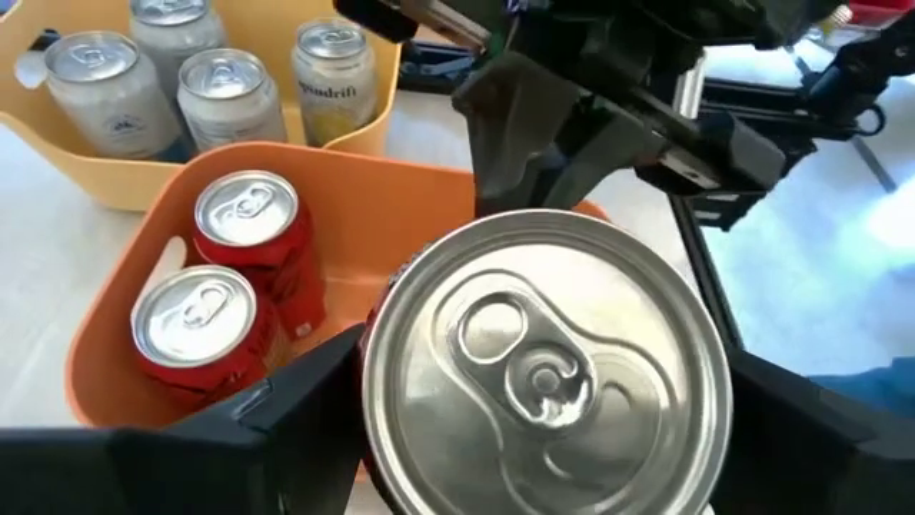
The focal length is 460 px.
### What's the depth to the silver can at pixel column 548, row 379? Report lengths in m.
0.074 metres

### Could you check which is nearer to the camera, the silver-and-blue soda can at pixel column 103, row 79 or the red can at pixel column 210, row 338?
the red can

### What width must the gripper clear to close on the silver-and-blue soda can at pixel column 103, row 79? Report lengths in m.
0.061 metres

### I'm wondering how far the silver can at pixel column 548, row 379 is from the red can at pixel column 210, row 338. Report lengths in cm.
20.5 centimetres

